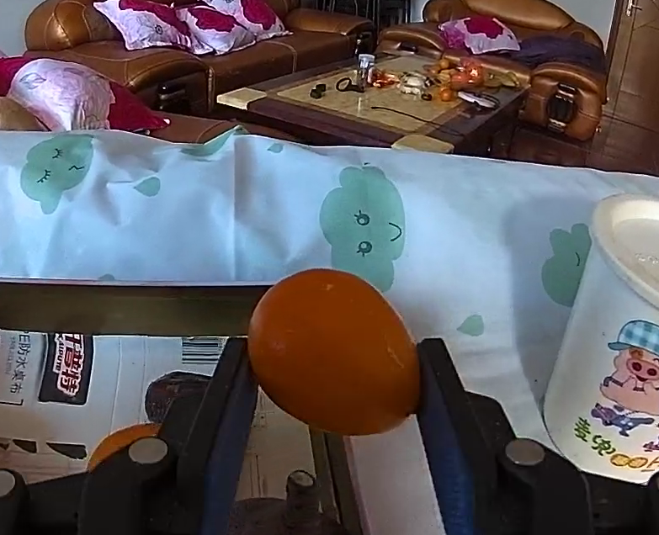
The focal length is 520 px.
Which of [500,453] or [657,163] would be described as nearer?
[500,453]

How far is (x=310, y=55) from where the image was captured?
9.165 feet

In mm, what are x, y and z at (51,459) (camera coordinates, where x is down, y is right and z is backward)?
(78, -108, -173)

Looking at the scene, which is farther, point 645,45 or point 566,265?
point 645,45

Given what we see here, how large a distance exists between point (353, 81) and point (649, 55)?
300.8 centimetres

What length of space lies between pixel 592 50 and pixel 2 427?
3.67 meters

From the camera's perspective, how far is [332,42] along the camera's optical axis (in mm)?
2978

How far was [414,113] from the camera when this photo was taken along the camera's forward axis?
1.62m

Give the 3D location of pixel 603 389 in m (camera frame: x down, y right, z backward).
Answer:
(0.047, 0.101, -0.169)

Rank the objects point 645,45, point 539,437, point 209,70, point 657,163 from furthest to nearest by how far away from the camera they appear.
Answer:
point 645,45 → point 657,163 → point 209,70 → point 539,437

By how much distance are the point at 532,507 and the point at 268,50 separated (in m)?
2.78

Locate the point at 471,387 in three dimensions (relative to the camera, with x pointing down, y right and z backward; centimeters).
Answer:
(5.7, 6.6, -23.2)

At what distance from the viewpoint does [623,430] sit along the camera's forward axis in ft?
0.55

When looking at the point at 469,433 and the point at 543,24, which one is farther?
the point at 543,24

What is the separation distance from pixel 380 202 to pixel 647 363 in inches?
6.29

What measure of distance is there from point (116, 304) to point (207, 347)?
0.148ft

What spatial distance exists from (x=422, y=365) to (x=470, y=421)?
2.4 centimetres

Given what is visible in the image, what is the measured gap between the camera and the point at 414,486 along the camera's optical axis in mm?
185

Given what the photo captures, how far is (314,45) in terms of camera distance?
283.7 cm

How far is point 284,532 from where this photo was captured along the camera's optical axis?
4.65 inches

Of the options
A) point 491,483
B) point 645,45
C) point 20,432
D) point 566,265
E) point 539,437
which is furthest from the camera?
point 645,45

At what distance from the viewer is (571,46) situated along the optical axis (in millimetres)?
2966

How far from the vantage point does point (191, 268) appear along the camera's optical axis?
9.95 inches
